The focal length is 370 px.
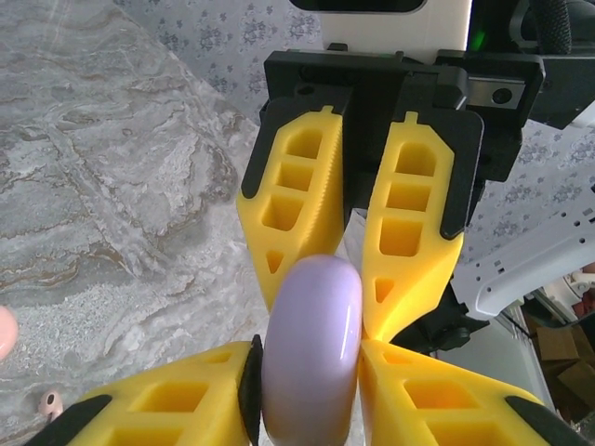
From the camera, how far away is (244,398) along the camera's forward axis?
6.9 cm

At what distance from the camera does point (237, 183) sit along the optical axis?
53.7 cm

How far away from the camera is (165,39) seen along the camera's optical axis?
2.248 ft

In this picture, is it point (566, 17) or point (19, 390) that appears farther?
point (19, 390)

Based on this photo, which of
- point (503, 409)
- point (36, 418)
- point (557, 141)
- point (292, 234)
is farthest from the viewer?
point (557, 141)

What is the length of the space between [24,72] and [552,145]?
2.671 feet

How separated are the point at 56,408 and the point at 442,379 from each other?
0.294m

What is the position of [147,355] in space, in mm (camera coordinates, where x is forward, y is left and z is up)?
(322, 138, -117)

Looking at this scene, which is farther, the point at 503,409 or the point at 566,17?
the point at 566,17

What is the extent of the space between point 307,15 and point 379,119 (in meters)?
0.577

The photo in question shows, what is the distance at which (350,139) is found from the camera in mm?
133

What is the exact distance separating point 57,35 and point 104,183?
236 millimetres

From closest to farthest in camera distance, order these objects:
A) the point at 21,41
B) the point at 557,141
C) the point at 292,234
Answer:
the point at 292,234, the point at 21,41, the point at 557,141

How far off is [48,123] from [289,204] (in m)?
0.399

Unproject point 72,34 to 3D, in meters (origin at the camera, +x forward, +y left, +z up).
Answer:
(0.485, 0.308, 0.254)

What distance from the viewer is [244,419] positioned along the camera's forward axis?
0.070 metres

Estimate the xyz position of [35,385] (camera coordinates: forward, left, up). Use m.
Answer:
(0.261, 0.193, -0.117)

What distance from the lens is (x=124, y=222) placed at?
380mm

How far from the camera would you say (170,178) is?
1.501 ft

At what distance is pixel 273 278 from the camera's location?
10.1 centimetres

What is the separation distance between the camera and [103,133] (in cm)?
42.7

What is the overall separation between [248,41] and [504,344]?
2.840 ft

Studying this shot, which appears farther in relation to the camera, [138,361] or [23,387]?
[138,361]
